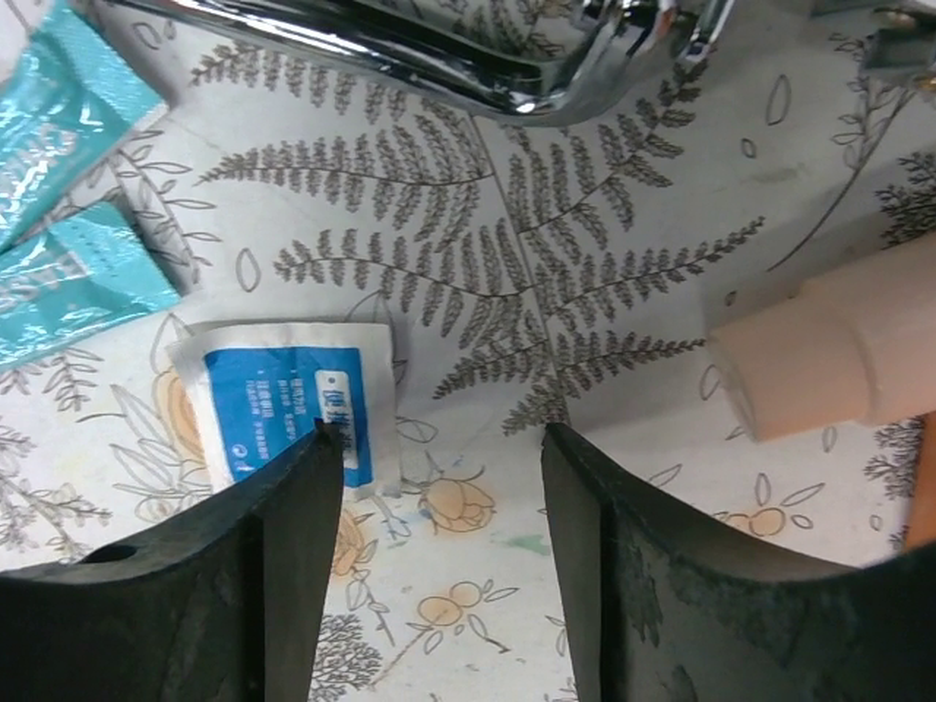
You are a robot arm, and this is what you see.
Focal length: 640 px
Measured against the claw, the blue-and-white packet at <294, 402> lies left.
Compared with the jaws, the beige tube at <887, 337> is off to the right.
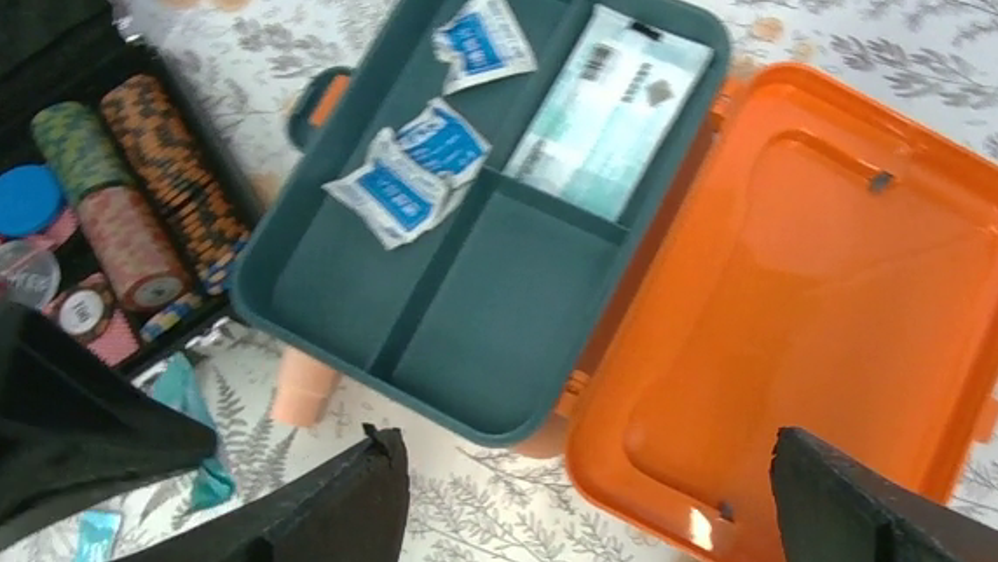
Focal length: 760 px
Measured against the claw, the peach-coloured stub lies left.
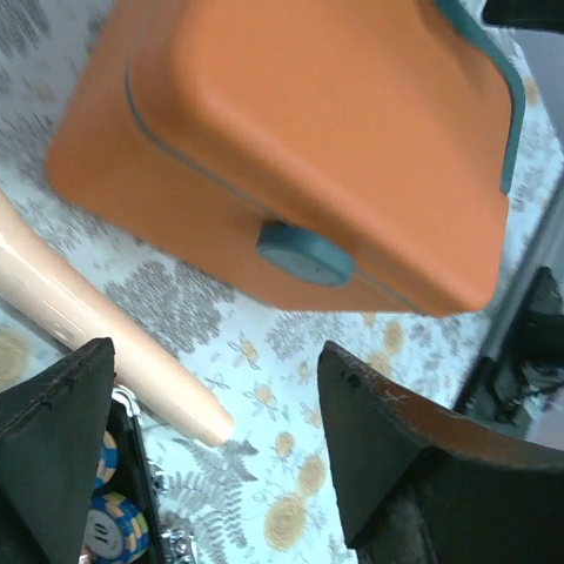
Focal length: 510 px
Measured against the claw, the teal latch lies right.
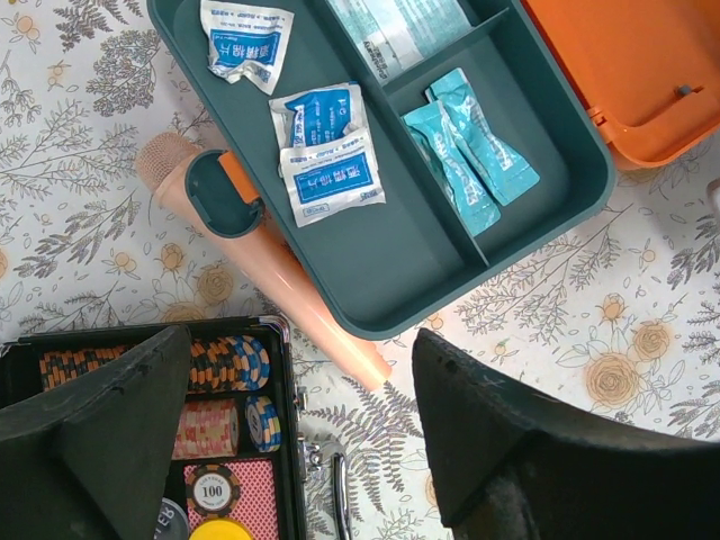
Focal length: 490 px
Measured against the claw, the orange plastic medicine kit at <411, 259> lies right.
